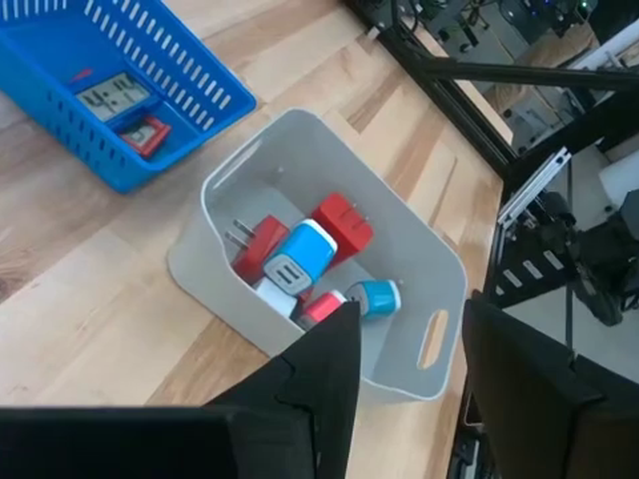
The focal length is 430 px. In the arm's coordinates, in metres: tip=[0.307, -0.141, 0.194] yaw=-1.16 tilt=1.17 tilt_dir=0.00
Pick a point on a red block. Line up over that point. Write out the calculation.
Red block: at (336, 213)
Spot straight below the gripper: (143, 452)
Error right in the picture ≈ 0.066 m
Error up in the picture ≈ 0.164 m
Picture right, in the arm's axes = (cos(yaw), sin(yaw)) = (cos(-1.16), sin(-1.16)) = (0.399, -0.917)
Picture up, in the arm's axes = (-sin(yaw), cos(yaw)) = (0.917, 0.399)
Move = error right · picture right + error up · picture up = 0.066 · (0.399, -0.917) + 0.164 · (0.917, 0.399) = (0.177, 0.005) m
New position = tip + move = (0.307, -0.141) + (0.177, 0.005) = (0.484, -0.136) m
Length of the move = √(0.177² + 0.005²) = 0.177 m
Lined up to begin with (within 0.02 m)? 0.177 ≥ 0.02, so no
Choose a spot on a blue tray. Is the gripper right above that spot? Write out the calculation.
Blue tray: at (51, 47)
Spot straight below the gripper: (143, 452)
Error right in the picture ≈ -0.139 m
Error up in the picture ≈ 0.232 m
Picture right, in the arm's axes = (cos(yaw), sin(yaw)) = (cos(-1.16), sin(-1.16)) = (0.399, -0.917)
Picture up, in the arm's axes = (-sin(yaw), cos(yaw)) = (0.917, 0.399)
Move = error right · picture right + error up · picture up = -0.139 · (0.399, -0.917) + 0.232 · (0.917, 0.399) = (0.157, 0.220) m
New position = tip + move = (0.307, -0.141) + (0.157, 0.220) = (0.464, 0.079) m
Length of the move = √(0.157² + 0.220²) = 0.270 m
Lined up (within 0.02 m)? 0.270 ≥ 0.02, so no
